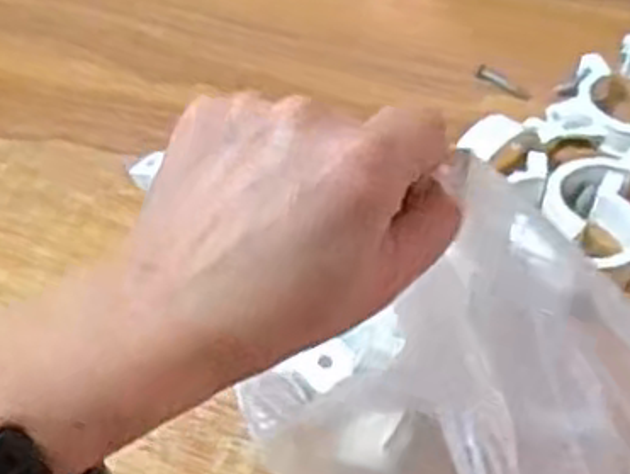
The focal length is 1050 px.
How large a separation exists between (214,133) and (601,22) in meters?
0.45

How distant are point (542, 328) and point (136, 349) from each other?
0.12m

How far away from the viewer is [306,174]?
0.28m

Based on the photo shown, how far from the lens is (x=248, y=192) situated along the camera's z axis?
0.29 m

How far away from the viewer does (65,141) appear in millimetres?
546

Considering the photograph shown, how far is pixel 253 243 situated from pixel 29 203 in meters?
0.26

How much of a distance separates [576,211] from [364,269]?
249 millimetres

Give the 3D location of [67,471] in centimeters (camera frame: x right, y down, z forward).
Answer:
(-6.4, 6.1, 26.9)

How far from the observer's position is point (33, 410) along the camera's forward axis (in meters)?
0.26

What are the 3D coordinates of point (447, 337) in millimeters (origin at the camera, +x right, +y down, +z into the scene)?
(39, 30, 337)

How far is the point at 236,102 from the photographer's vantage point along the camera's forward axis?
0.30 m

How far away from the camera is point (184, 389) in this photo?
0.942ft

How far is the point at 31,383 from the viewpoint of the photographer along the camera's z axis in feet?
0.87

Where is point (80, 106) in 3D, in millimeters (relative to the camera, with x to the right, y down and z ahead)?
(-129, -72, 566)

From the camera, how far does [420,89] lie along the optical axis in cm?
61.1

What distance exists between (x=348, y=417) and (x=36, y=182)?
0.23m

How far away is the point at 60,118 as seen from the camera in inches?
22.04
